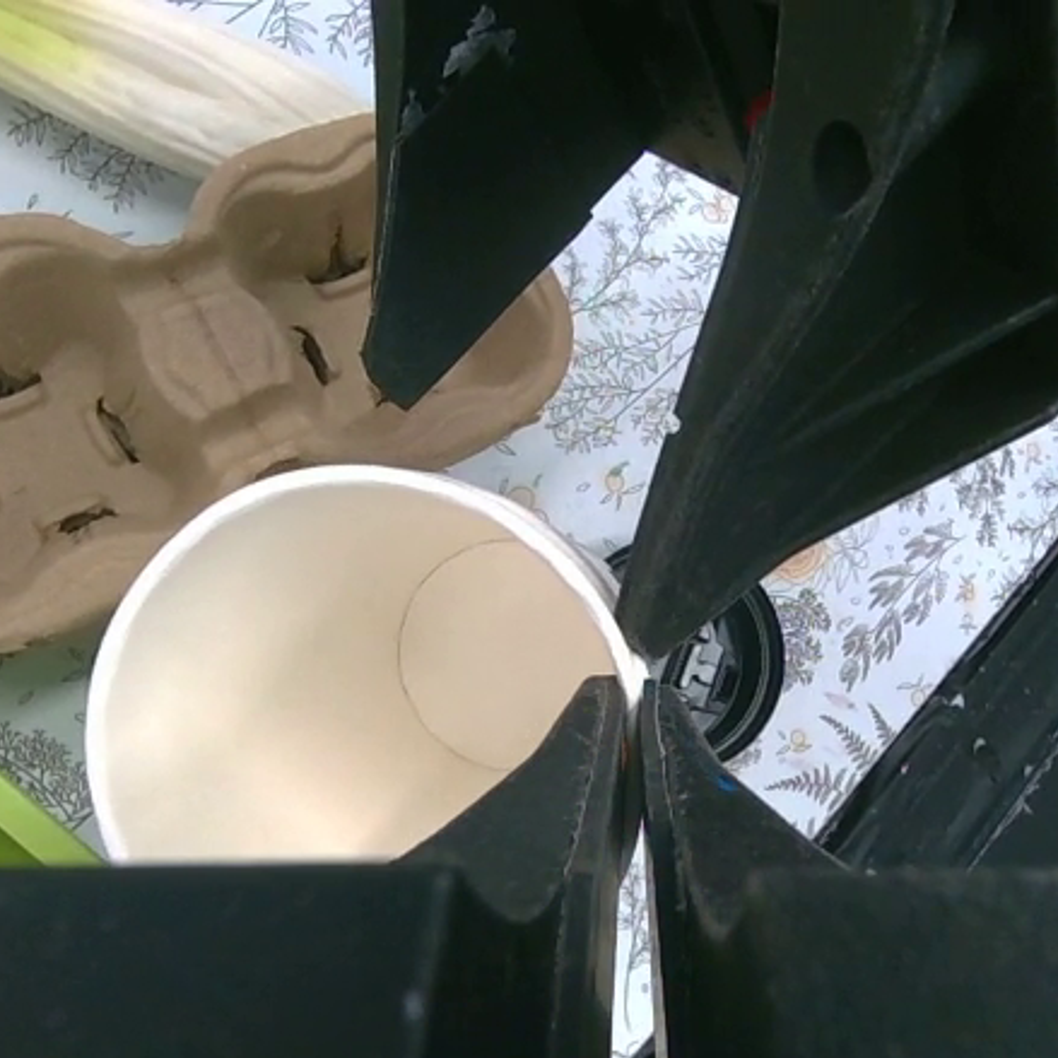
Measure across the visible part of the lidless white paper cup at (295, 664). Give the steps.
Actual size ~ 8.3 cm
Opposite edges: (96, 668), (638, 659)
Apparent size = sqrt((638 - 96)**2 + (668 - 659)**2) = 542 px
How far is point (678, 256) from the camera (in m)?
0.423
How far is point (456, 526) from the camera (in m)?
0.170
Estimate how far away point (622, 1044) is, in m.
0.092
